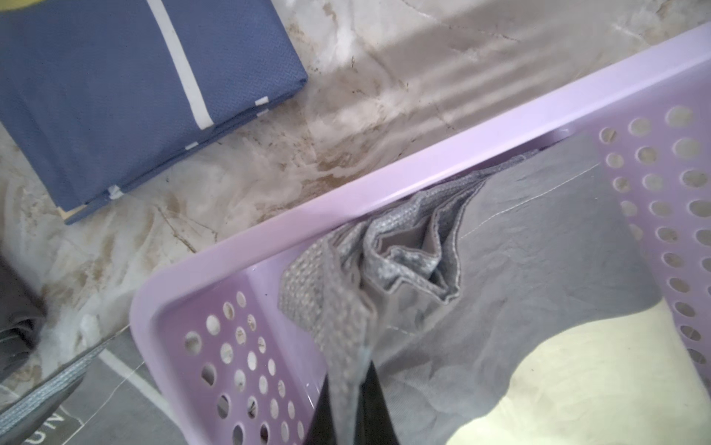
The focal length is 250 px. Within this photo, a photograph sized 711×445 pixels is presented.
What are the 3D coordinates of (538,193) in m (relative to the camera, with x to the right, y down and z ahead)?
(0.102, -0.017, 0.136)

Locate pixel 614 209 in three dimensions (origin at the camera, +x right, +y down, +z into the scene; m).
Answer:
(0.142, -0.009, 0.134)

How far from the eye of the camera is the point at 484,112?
0.16 metres

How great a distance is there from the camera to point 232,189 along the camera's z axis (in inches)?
6.36

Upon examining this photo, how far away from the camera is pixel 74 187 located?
0.470 feet

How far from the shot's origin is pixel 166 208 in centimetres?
16.1

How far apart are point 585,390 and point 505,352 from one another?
5.6cm

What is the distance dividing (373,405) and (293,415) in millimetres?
103

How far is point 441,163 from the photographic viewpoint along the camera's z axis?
9.1cm

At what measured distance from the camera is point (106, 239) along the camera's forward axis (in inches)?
6.37

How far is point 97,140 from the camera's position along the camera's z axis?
0.466ft

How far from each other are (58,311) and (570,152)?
33.0 centimetres

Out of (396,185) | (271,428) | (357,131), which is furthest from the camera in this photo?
(357,131)

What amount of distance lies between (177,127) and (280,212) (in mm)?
72

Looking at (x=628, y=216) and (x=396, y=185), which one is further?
(x=628, y=216)

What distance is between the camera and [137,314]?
0.295 ft

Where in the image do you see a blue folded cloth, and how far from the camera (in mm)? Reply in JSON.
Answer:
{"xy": [115, 96], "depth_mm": 141}

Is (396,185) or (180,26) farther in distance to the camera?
(180,26)
